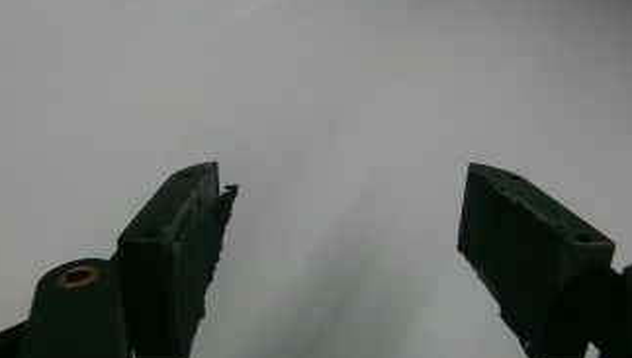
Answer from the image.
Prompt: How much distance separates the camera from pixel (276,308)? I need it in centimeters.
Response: Its depth is about 17 centimeters.

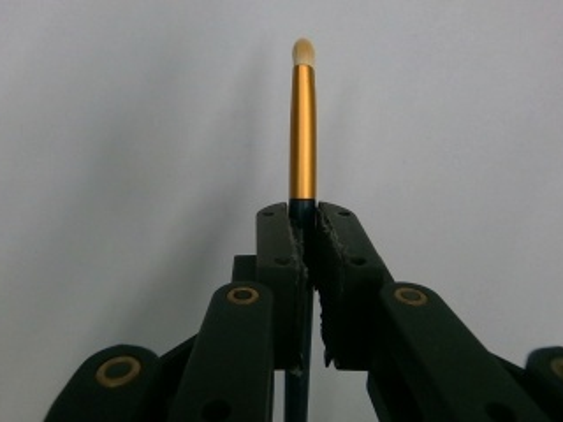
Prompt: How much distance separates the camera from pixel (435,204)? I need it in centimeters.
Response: Its depth is about 16 centimeters.

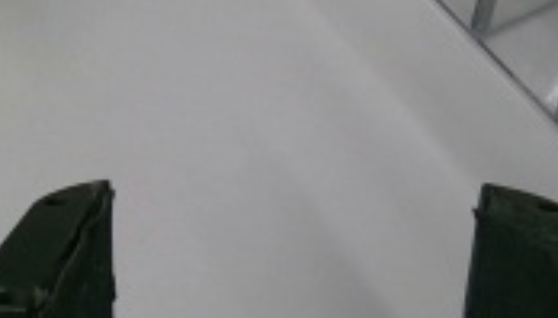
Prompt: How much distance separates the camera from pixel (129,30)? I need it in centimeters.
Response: Its depth is about 28 centimeters.

